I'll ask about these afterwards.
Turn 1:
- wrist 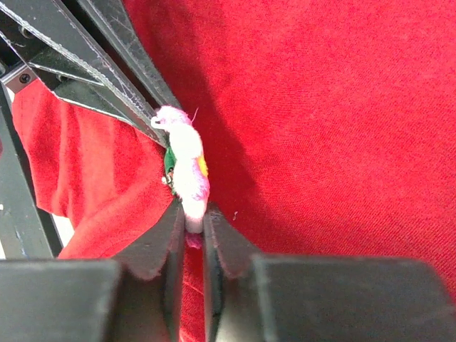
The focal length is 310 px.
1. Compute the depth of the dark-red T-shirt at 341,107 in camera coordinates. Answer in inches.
4.9
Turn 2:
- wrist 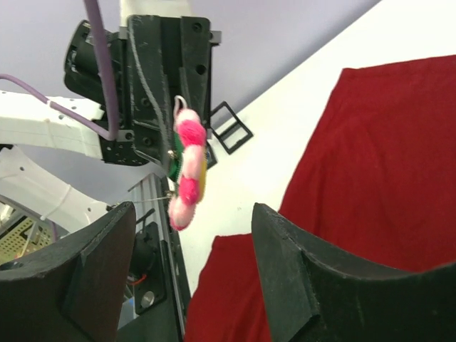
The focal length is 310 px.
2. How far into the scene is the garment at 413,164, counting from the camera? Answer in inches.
17.3
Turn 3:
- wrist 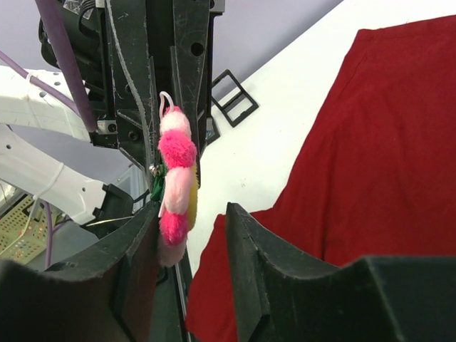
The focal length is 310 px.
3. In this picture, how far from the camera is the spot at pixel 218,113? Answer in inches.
28.4
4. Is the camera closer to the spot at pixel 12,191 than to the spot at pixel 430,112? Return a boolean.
false
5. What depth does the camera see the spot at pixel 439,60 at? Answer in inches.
17.8
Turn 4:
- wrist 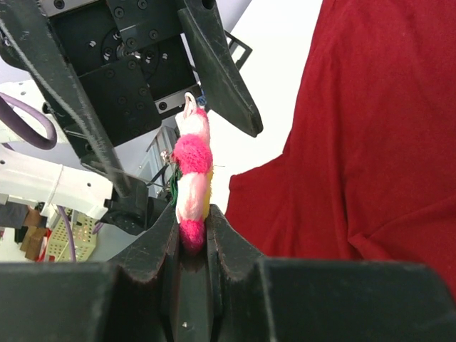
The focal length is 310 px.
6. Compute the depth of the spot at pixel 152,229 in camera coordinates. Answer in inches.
4.1
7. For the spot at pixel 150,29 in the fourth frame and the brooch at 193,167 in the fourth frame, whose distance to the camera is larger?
spot at pixel 150,29 in the fourth frame
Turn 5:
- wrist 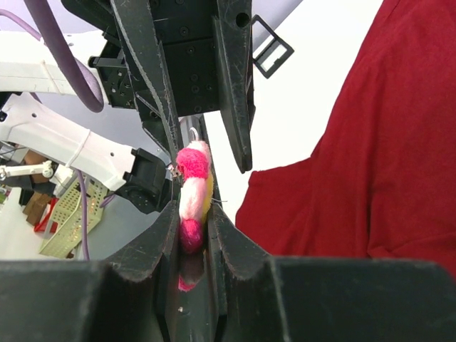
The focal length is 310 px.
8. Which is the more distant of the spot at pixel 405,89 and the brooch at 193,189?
spot at pixel 405,89
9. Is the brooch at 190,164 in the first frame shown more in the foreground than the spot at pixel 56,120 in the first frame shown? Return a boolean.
true
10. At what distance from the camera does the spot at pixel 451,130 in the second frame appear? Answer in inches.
17.3
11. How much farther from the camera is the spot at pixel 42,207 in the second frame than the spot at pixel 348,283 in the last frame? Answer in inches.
16.5
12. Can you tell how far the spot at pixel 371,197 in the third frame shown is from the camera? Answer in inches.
15.6
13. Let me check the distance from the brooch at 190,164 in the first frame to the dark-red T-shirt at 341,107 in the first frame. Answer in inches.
2.5
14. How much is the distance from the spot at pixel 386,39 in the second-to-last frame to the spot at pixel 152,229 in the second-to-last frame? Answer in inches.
14.4
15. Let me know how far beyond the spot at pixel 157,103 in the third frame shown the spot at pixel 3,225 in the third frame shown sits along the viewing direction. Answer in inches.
32.4
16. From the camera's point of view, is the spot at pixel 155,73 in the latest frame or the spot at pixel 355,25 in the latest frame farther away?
spot at pixel 355,25 in the latest frame
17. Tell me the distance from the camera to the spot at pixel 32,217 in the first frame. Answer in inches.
12.6
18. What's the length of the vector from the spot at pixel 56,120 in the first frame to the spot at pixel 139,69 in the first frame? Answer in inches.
5.7
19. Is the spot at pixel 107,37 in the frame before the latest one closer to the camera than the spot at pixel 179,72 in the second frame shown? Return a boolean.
true
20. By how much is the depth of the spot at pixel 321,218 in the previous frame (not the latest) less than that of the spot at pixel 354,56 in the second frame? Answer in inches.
12.5
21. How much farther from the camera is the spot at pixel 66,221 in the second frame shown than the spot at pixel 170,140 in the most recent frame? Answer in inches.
12.3
